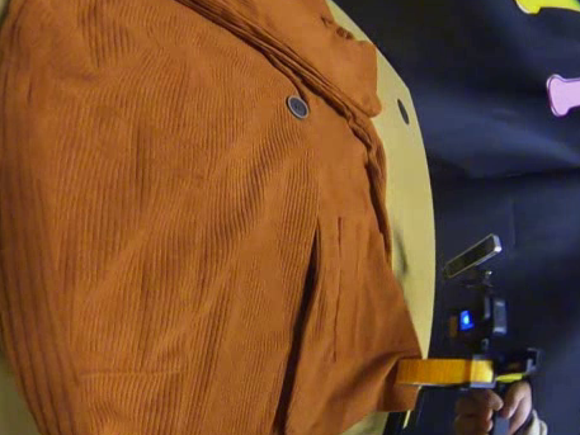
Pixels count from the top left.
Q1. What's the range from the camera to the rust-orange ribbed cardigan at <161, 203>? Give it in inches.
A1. The camera is 8.0 inches from the rust-orange ribbed cardigan at <161, 203>.

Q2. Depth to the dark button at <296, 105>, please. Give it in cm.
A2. Looks like 33.4 centimeters.

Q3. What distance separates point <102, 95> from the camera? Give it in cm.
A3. I'd say 18.5 centimeters.

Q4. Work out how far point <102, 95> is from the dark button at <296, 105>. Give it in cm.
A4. 18.2 centimeters

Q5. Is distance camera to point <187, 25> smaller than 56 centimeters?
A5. Yes.

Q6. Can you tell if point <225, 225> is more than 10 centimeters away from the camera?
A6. Yes.

